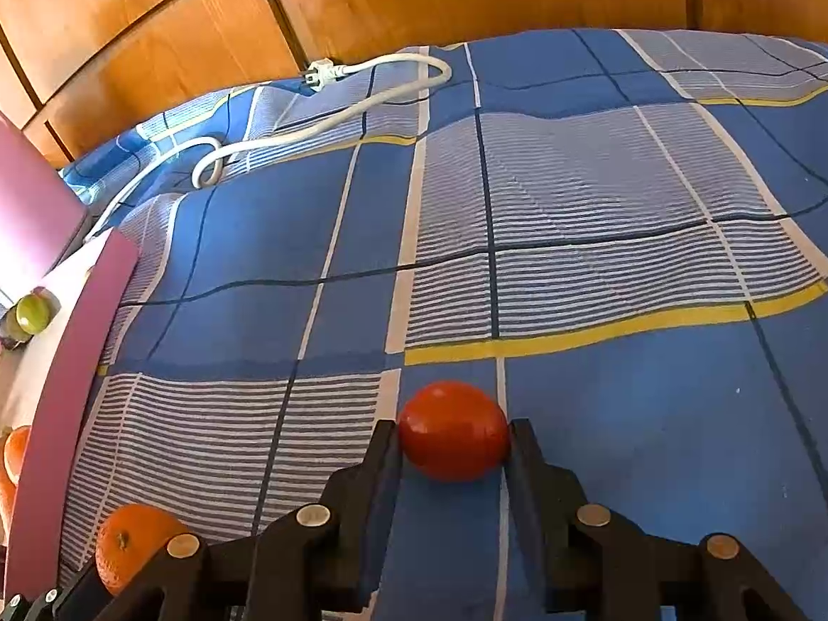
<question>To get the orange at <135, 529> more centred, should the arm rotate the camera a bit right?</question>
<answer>no</answer>
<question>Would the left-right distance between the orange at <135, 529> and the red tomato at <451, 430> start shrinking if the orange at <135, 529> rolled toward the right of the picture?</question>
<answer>yes</answer>
